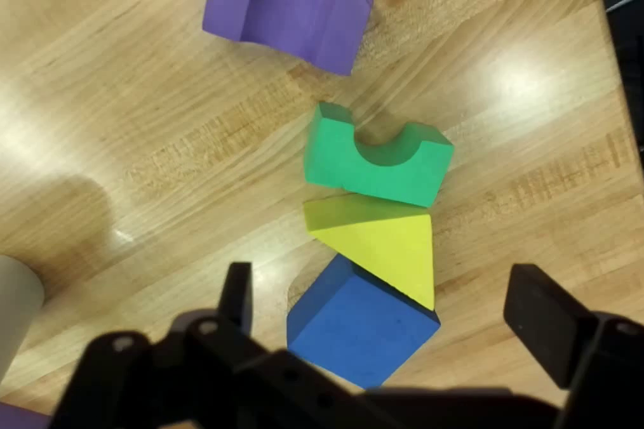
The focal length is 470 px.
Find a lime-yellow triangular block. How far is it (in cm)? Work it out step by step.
Pixel: (399, 247)
Opposite edges: (362, 268), (402, 203)
Apparent size = √((402 - 362)² + (268 - 203)²) = 76 px
Real size ≈ 4.5 cm
Depth = focal length × real size / apparent size = 470 × 4.5 / 76 = 27.8 cm
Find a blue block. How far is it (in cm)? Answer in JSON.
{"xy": [365, 336], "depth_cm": 31.0}
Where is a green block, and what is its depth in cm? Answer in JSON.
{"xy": [376, 177], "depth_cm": 25.5}
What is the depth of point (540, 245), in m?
0.322
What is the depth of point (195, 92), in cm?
26.9
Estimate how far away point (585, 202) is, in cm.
30.7
